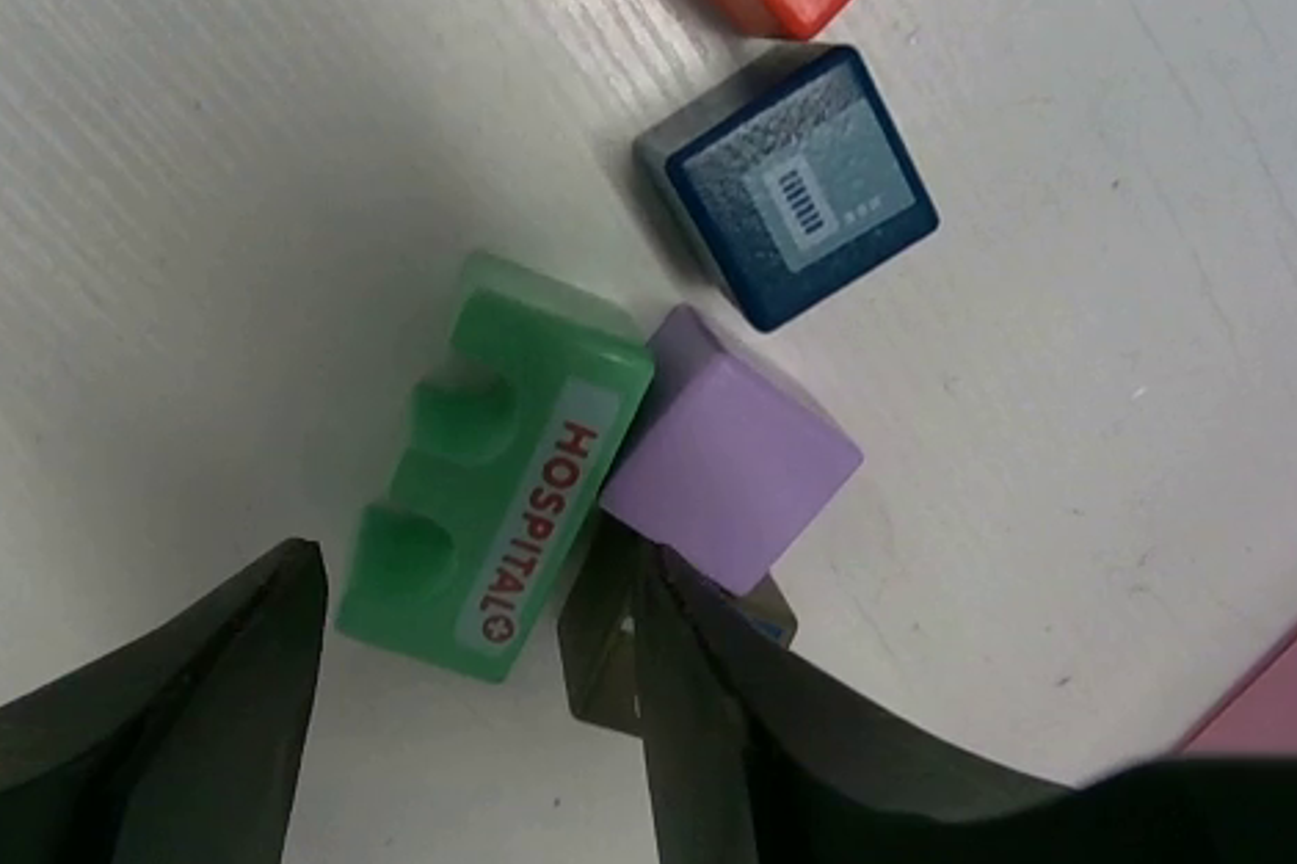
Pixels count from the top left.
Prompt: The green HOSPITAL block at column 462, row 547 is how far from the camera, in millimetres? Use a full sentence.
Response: The green HOSPITAL block at column 462, row 547 sits 165 mm from the camera.

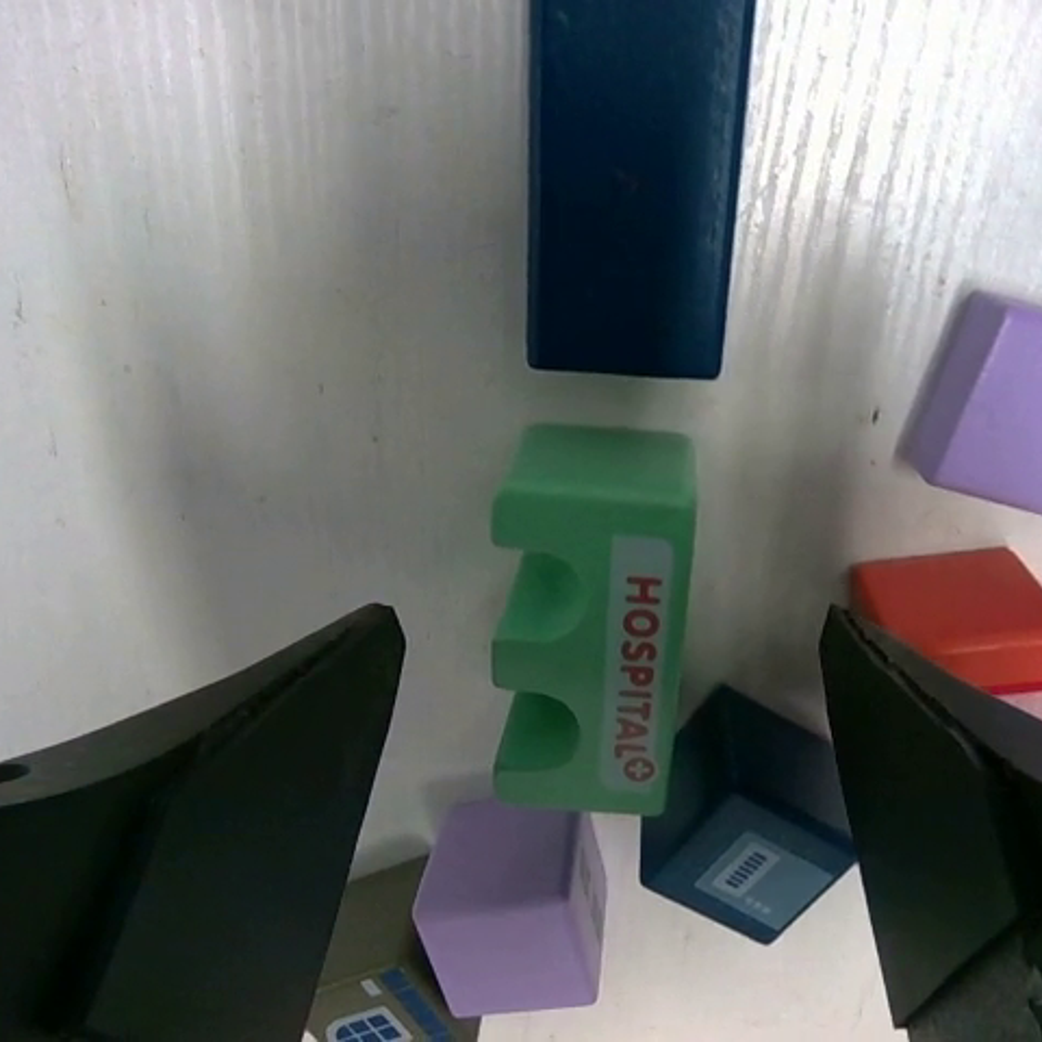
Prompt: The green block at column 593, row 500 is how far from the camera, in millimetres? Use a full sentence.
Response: The green block at column 593, row 500 sits 121 mm from the camera.

